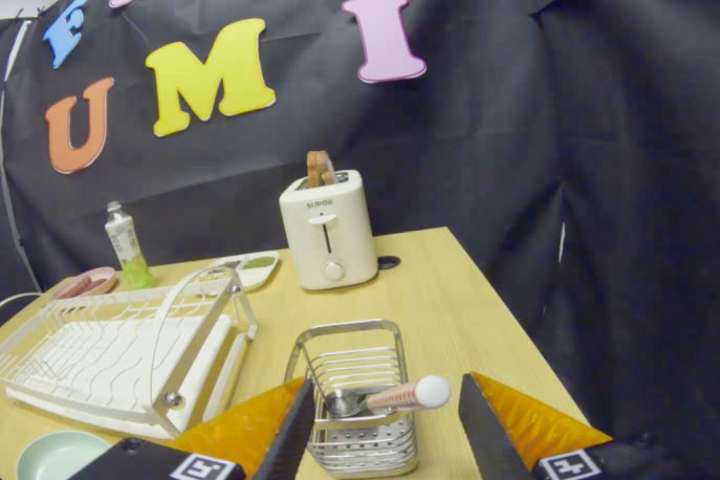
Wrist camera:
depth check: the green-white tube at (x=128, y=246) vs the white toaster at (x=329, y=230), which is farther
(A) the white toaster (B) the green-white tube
(B)
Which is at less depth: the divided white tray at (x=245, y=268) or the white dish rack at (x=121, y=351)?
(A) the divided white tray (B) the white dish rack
(B)
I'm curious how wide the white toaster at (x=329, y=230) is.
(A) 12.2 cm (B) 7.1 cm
(A)
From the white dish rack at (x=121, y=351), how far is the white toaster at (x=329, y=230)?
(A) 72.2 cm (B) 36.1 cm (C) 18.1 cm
(B)
